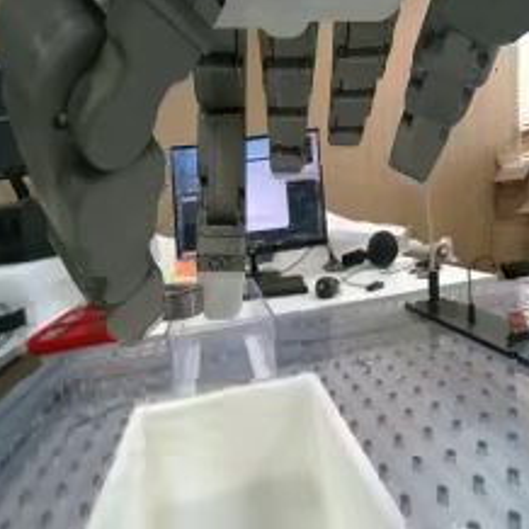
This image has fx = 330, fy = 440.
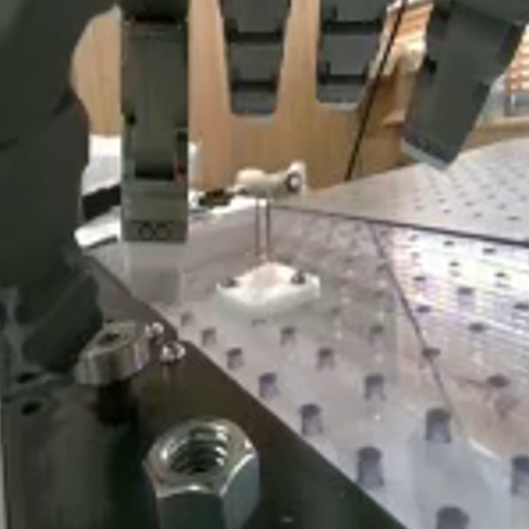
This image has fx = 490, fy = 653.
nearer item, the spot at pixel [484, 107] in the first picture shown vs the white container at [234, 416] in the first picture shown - The white container at [234, 416] in the first picture shown
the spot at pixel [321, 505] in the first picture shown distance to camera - 17.8 centimeters
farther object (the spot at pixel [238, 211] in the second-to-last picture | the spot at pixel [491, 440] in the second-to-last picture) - The spot at pixel [491, 440] in the second-to-last picture
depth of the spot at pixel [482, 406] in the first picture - 27.0 centimeters
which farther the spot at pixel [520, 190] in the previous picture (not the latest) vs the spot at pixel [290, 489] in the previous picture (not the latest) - The spot at pixel [520, 190] in the previous picture (not the latest)
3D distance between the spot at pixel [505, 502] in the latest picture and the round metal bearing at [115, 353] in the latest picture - 10.0 centimeters
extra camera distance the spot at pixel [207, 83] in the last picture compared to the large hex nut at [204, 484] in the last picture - 267.2 centimeters
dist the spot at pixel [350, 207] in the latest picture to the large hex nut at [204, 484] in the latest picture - 35.4 centimeters
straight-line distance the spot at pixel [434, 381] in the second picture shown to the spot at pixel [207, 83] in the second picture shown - 274.4 centimeters
